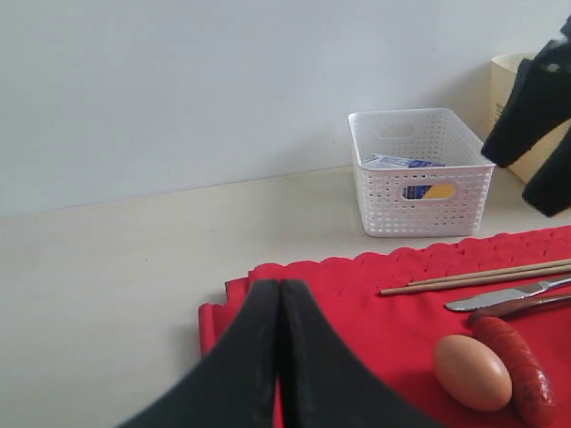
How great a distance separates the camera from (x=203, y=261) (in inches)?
21.14

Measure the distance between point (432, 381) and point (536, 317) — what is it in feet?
0.42

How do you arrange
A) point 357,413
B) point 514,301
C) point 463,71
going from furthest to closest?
point 463,71 → point 514,301 → point 357,413

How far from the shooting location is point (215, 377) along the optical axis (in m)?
0.07

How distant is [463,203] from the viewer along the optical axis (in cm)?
52.5

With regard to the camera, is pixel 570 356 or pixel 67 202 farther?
pixel 67 202

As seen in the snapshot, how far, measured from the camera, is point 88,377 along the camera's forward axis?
39.5 cm

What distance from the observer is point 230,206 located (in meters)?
0.66

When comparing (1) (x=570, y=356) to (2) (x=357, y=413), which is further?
(1) (x=570, y=356)

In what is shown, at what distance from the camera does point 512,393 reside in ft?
1.08

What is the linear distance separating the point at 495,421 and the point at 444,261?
7.35 inches

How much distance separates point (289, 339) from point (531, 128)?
0.730 ft

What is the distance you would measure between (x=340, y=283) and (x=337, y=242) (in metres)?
0.10

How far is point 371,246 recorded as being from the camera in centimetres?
54.5

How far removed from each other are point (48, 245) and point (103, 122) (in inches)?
7.01

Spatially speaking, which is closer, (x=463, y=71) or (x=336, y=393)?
(x=336, y=393)

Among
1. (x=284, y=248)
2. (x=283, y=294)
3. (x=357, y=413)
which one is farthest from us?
(x=284, y=248)

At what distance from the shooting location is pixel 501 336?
36.3cm

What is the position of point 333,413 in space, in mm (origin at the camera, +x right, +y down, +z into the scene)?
(6, 27, 65)

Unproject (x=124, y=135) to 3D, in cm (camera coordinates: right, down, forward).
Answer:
(-22.9, -11.1, 65.2)

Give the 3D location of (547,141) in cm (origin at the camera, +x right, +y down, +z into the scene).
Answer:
(34.7, -9.6, 62.0)

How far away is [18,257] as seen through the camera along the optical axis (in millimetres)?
571

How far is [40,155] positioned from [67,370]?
0.35 m
